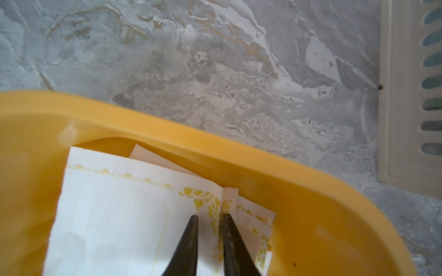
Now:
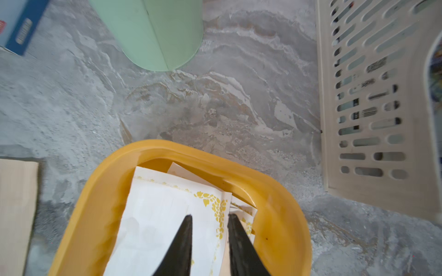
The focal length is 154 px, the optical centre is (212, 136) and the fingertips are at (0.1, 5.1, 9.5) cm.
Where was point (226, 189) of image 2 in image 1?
[228, 184]
